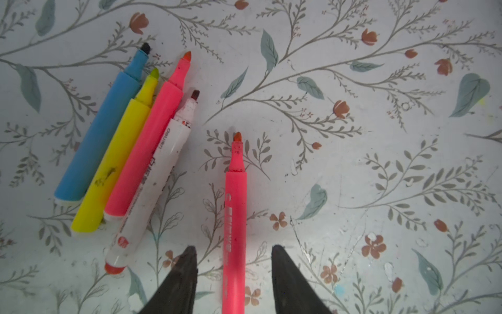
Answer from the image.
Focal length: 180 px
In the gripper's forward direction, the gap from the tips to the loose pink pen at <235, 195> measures 3.1 centimeters.
